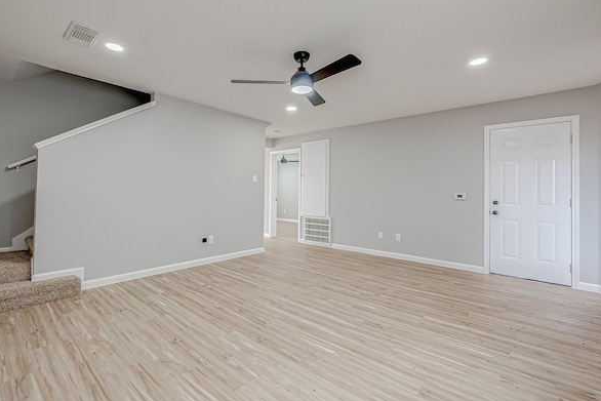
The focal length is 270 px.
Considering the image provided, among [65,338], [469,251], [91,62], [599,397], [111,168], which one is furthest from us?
[469,251]

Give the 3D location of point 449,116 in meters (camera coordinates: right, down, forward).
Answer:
(2.47, -1.40, 4.56)

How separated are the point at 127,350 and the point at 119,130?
2.75 m

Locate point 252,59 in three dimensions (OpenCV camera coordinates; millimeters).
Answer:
(-502, -1467, 2788)

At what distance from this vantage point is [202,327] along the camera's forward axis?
2.38 m

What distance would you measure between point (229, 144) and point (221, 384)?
386cm

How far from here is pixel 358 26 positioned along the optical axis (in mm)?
2233

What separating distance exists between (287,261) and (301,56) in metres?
3.29

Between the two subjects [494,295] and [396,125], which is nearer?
[494,295]

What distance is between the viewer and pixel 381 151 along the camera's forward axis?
5311mm

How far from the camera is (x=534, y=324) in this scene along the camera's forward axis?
8.51ft

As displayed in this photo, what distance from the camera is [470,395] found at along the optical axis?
1.66 metres

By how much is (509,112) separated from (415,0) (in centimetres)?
311

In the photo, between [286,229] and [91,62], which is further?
[286,229]

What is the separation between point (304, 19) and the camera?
7.01ft

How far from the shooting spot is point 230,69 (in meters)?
3.01

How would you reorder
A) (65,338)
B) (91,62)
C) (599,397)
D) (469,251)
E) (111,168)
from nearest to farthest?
(599,397)
(65,338)
(91,62)
(111,168)
(469,251)

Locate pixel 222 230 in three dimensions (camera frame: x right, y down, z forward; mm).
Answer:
(-1384, 519, 4693)

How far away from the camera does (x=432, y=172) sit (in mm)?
4744

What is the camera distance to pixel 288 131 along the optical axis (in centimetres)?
629

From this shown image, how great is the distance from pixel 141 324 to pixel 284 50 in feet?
9.47

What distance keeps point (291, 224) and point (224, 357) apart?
25.9 feet

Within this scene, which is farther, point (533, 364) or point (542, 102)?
point (542, 102)
